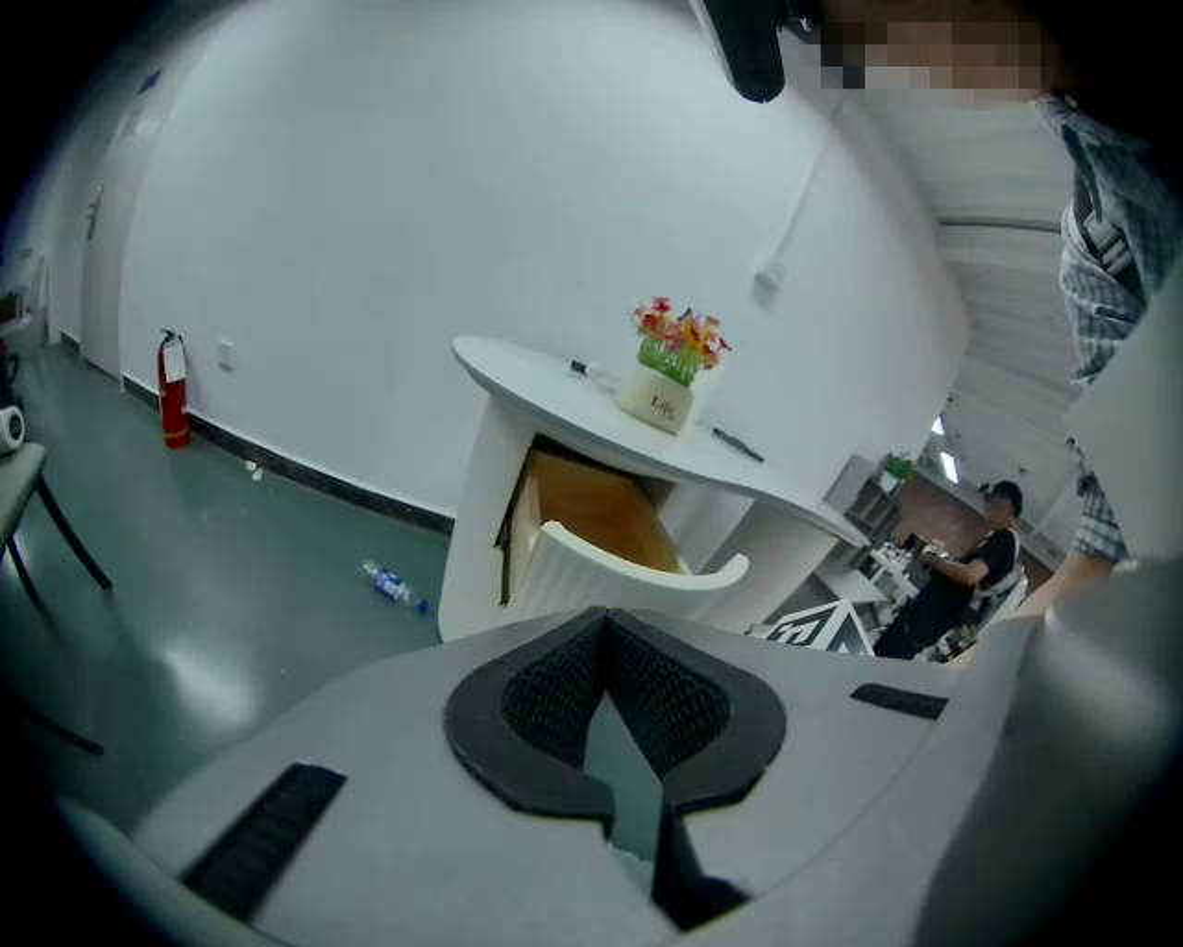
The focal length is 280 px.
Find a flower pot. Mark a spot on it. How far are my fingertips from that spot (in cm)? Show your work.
Where the fingertips would meet: pixel (614, 602), depth ~ 11.0 cm
Flower pot: pixel (651, 396), depth ~ 41.5 cm
Ahead = object depth - fingertip depth = 41.5 - 11.0 = 30.5 cm
Right of the fingertips ~ 7.7 cm
Down from the fingertips ~ -17.0 cm
Straight-line distance = sqrt(ahead**2 + right**2 + down**2) = sqrt(30.5**2 + 7.7**2 + (-17.0)**2) = 35.8 cm
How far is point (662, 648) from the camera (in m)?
0.08
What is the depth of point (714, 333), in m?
0.38
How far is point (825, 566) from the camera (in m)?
1.22
